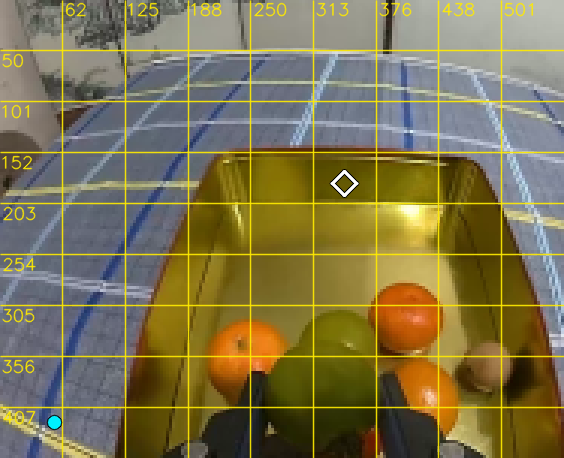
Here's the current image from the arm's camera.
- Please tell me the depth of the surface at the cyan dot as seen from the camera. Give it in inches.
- 6.5 in.
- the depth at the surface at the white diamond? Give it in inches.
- 9.7 in.
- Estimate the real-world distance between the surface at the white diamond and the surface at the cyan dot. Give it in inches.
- 9.7 in.
